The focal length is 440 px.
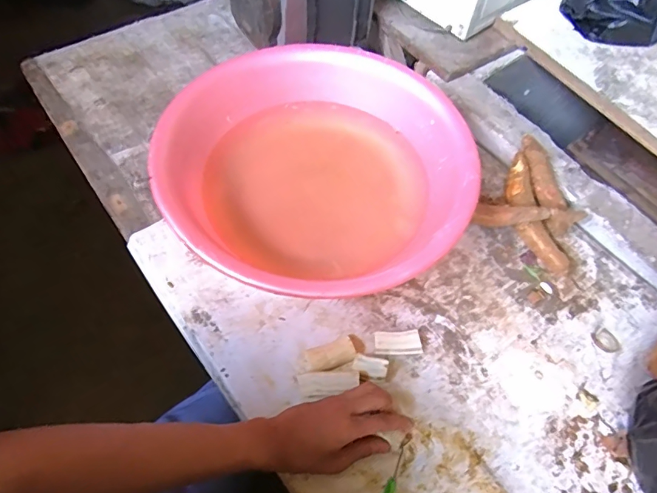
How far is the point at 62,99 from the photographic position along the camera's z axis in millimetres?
759

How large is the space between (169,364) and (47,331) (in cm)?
33.3

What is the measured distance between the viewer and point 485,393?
0.542 m

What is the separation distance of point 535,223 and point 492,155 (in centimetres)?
18.6

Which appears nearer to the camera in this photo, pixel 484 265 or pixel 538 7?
pixel 484 265

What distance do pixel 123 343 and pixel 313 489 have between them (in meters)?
0.939

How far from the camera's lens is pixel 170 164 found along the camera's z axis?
58.8cm

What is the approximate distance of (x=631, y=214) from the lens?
67.5 cm

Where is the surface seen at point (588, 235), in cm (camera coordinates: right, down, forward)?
(39.1, -1.7, 66.9)

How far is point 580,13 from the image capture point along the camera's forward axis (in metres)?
0.808

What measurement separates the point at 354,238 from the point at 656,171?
4.129 ft

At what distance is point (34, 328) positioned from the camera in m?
1.220

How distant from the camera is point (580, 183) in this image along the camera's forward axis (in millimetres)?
711

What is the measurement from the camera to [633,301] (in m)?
0.616

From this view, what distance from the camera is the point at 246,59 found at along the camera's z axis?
67.4 centimetres

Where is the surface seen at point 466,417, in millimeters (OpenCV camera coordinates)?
(162, 201, 523)

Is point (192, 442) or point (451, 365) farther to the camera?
point (451, 365)

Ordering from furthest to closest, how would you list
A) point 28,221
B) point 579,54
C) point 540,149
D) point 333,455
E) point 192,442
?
point 28,221
point 579,54
point 540,149
point 333,455
point 192,442

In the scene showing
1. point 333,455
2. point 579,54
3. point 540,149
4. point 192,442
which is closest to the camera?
point 192,442

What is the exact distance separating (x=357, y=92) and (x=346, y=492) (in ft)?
1.841

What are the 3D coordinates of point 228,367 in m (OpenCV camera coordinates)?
(-0.122, 0.146, 0.539)

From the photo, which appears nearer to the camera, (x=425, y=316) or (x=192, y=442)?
(x=192, y=442)

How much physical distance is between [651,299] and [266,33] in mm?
728
